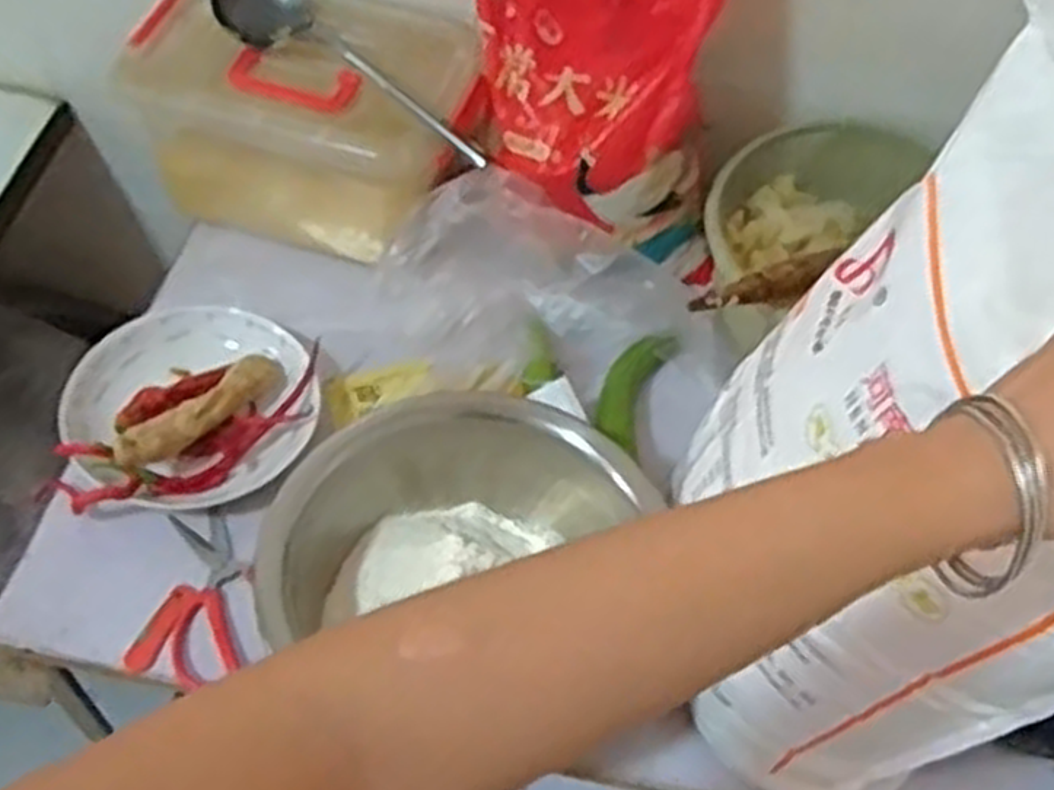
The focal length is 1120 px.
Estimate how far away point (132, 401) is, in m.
0.868
